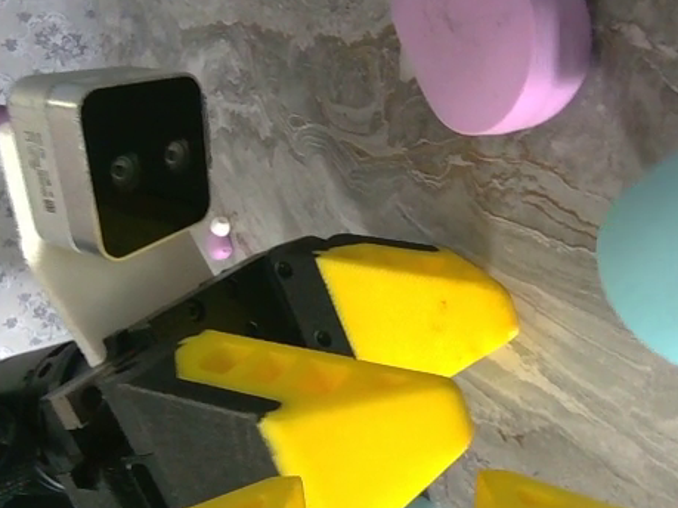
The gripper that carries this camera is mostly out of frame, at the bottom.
How far away is the pink case at (489, 5) from the hand's fingertips?
Options: 10 cm | 42 cm | 21 cm | 85 cm

10 cm

